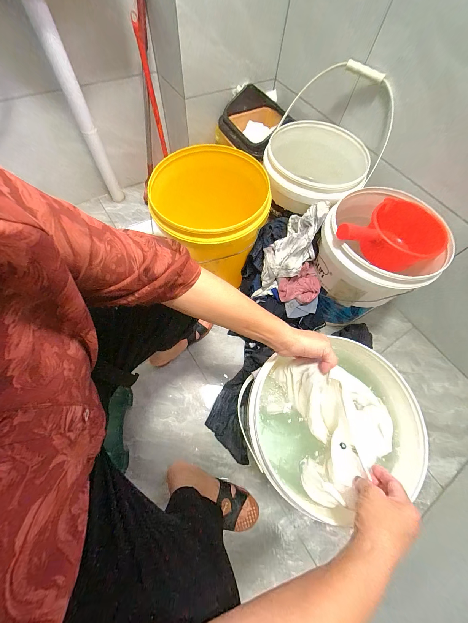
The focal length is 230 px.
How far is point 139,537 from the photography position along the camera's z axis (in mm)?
313

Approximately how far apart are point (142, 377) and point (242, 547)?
19.74 inches

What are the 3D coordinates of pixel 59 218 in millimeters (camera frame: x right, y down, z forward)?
(-145, -78, 191)

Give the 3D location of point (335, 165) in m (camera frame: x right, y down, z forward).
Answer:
(0.350, -0.502, 0.787)

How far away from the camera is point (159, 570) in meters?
0.286

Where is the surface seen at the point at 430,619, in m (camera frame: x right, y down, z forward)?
(0.354, 0.557, 0.412)

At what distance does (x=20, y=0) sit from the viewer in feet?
1.633

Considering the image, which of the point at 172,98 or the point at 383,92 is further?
the point at 172,98

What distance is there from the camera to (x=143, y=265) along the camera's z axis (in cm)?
25.8

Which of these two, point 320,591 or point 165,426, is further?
point 165,426

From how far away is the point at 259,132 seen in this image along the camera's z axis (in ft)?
2.924

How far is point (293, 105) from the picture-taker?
2.217 feet

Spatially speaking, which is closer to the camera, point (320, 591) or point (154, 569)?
point (320, 591)

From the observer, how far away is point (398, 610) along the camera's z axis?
0.446m

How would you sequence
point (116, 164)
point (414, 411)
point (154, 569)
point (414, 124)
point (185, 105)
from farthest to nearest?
point (116, 164), point (185, 105), point (414, 124), point (414, 411), point (154, 569)

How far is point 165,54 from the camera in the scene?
674 mm

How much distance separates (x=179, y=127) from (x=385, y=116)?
0.668 meters

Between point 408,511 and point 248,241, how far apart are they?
0.539 meters

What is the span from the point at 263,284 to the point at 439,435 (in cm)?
68.1

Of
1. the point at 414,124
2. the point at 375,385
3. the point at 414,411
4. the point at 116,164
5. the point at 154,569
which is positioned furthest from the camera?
the point at 116,164

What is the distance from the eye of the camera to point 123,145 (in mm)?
850

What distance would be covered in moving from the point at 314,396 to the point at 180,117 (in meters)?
0.982

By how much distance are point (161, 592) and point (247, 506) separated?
1.165 feet
